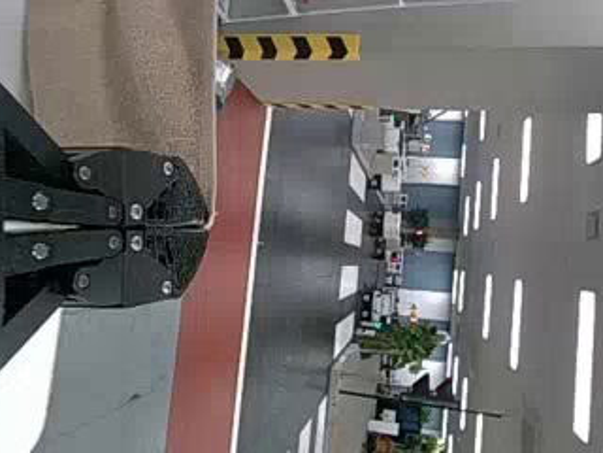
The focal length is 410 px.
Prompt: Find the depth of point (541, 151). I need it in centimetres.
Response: 513.0 cm

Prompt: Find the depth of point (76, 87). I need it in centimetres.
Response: 36.5 cm

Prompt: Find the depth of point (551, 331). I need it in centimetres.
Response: 424.4 cm

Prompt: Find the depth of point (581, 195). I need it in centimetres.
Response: 368.5 cm

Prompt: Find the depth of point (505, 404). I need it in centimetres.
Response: 585.9 cm

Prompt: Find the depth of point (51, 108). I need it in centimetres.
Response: 37.8 cm

